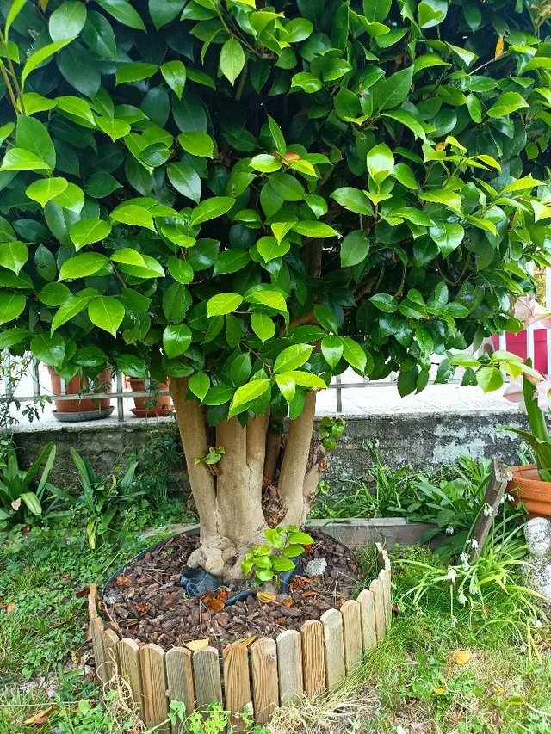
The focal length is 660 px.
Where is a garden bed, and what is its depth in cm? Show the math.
Pixel: (259, 637)
Edge pixels: (94, 647), (388, 621)
Span in the image = sqrt((388 - 94)**2 + (647 - 621)**2) = 295 px
Physical span ~ 70.7 cm
Distance from the camera = focal length * physical span / span in the image = 660 * 70.7 / 295 = 158.2 cm
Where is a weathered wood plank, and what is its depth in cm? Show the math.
Pixel: (237, 681)
Edge pixels: (236, 642), (238, 730)
Span in the image = sqrt((238 - 236)**2 + (730 - 642)**2) = 88 px
Physical span ~ 19.8 cm
Distance from the camera = focal length * physical span / span in the image = 660 * 19.8 / 88 = 148.5 cm
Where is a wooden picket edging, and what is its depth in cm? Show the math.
Pixel: (244, 663)
Edge pixels: (104, 683), (383, 634)
Span in the image = sqrt((383 - 104)**2 + (683 - 634)**2) = 283 px
Physical span ~ 64.8 cm
Distance from the camera = focal length * physical span / span in the image = 660 * 64.8 / 283 = 151.1 cm
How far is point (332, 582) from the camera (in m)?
1.864
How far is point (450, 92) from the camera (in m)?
1.334
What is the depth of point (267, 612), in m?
1.706
